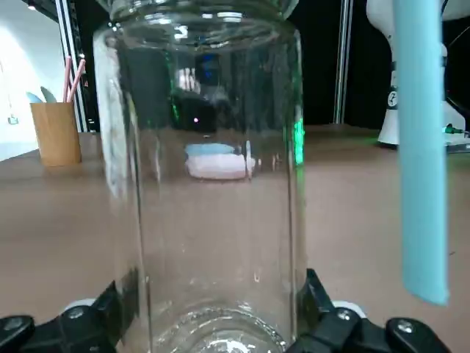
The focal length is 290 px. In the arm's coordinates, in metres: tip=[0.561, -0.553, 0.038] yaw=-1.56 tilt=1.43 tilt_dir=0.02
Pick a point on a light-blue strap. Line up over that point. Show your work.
Light-blue strap: pixel (416, 16)
Spot straight below the gripper: (224, 331)
Error right in the image ≈ 0.077 m
Error up in the image ≈ -0.025 m (measured parallel to the ground, though from here the point appears above the landing spot)
Image right, in the arm's axes = (cos(yaw), sin(yaw)) = (cos(-1.56), sin(-1.56)) = (0.011, -1.000)
Image up, in the arm's axes = (-sin(yaw), cos(yaw)) = (1.000, 0.011)
Move = error right × image right + error up × image up = 0.077 × (0.011, -1.000) + (-0.025) × (1.000, 0.011) = (-0.024, -0.077) m
Goal = tip + move = (0.561, -0.553) + (-0.024, -0.077) = (0.537, -0.630) m
Distance to move = √((-0.024)² + (-0.077)²) = 0.081 m
Lined up to begin with (within 0.02 m)? 0.081 ≥ 0.02, so no
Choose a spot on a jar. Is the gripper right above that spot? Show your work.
Jar: pixel (200, 77)
Spot straight below the gripper: (224, 331)
Error right in the image ≈ 0.000 m
Error up in the image ≈ -0.031 m (measured parallel to the ground, though from here the point appears above the landing spot)
Image right, in the arm's axes = (cos(yaw), sin(yaw)) = (cos(-1.56), sin(-1.56)) = (0.011, -1.000)
Image up, in the arm's axes = (-sin(yaw), cos(yaw)) = (1.000, 0.011)
Move = error right × image right + error up × image up = 0.000 × (0.011, -1.000) + (-0.031) × (1.000, 0.011) = (-0.031, 0.000) m
Goal = tip + move = (0.561, -0.553) + (-0.031, 0.000) = (0.530, -0.553) m
Distance to move = √((-0.031)² + 0.000²) = 0.031 m
Lined up (within 0.02 m)? 0.031 ≥ 0.02, so no
